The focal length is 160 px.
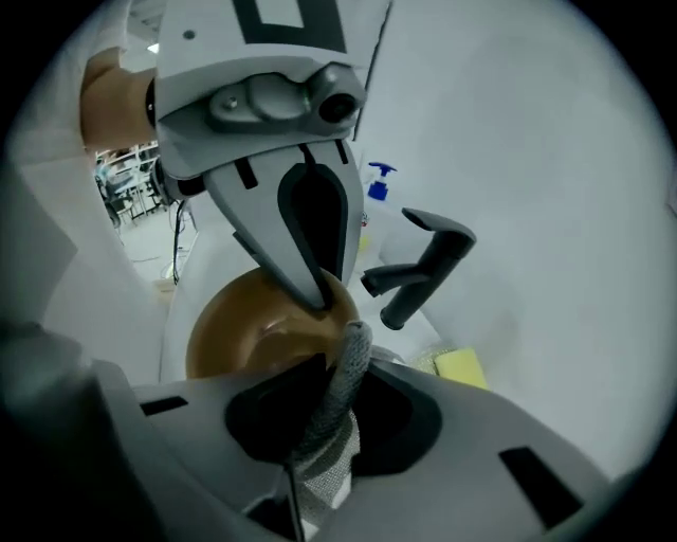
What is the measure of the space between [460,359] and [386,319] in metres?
0.123

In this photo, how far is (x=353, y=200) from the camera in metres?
0.103

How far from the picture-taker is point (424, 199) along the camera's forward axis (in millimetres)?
264

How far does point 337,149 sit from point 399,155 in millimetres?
313

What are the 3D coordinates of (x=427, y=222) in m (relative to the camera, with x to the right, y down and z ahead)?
(0.063, -0.036, 0.104)

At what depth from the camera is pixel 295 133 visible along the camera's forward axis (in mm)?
62

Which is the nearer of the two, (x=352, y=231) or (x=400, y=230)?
(x=352, y=231)

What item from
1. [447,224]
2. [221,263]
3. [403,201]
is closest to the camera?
[447,224]

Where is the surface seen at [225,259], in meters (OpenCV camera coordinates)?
(-0.228, -0.025, 0.279)

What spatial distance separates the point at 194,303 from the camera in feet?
0.672

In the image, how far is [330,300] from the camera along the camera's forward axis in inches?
4.19

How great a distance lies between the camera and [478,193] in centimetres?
17.5

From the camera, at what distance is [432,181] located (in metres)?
0.243

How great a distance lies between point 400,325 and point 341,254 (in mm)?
188

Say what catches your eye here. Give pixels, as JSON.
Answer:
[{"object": "brown bowl", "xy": [244, 324]}, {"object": "grey cloth", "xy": [330, 434]}]

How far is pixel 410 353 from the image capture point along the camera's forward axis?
0.705 feet

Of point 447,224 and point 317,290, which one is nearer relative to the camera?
point 317,290

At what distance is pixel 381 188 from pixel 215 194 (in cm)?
24.2
